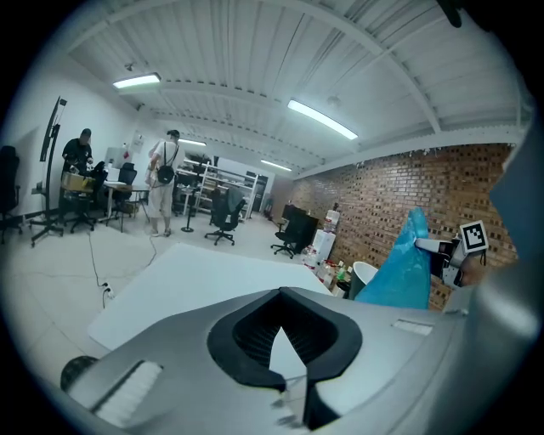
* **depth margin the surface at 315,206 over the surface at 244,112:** 121 cm
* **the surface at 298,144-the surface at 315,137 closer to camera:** The surface at 315,137
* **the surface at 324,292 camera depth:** 54 cm
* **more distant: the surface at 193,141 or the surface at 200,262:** The surface at 193,141
